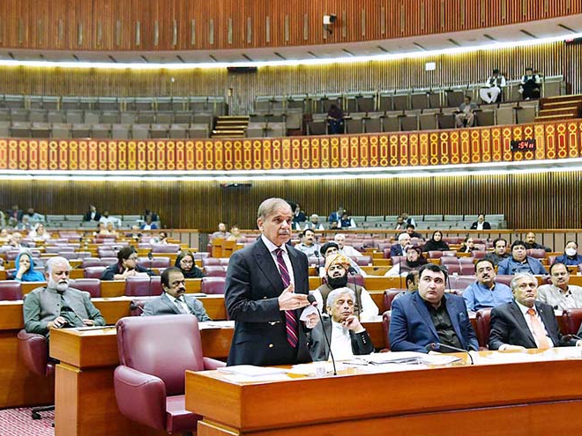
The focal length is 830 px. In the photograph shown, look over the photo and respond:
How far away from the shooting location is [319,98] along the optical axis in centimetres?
2338

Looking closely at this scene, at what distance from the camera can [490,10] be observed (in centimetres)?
1969

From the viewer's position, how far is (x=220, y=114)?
79.8 ft

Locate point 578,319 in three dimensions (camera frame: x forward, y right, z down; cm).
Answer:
(575, 199, 70)

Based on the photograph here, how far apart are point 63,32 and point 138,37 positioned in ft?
6.89

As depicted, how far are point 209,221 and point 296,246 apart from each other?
12303 mm

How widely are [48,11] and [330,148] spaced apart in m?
8.97

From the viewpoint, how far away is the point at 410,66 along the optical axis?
918 inches

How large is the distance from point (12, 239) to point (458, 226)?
418 inches

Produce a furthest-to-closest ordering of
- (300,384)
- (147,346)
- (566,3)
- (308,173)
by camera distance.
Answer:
(308,173)
(566,3)
(147,346)
(300,384)

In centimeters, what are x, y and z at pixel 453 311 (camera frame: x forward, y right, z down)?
(477, 94, 54)

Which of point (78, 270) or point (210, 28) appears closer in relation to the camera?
point (78, 270)

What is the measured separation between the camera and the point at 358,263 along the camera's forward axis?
11.3 m

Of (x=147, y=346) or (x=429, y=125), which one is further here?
(x=429, y=125)

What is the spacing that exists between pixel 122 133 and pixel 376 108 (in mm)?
6936

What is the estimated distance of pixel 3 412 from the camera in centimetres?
582

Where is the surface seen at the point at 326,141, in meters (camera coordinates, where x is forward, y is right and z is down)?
(21.29, 0.92, -1.97)

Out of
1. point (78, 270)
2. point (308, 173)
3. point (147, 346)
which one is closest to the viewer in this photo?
point (147, 346)

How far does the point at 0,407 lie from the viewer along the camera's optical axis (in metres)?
5.91

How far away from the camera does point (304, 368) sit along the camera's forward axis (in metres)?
3.49

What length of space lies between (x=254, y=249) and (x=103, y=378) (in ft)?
4.90

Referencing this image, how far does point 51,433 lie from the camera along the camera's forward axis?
5.20m

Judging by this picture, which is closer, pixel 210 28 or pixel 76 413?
pixel 76 413
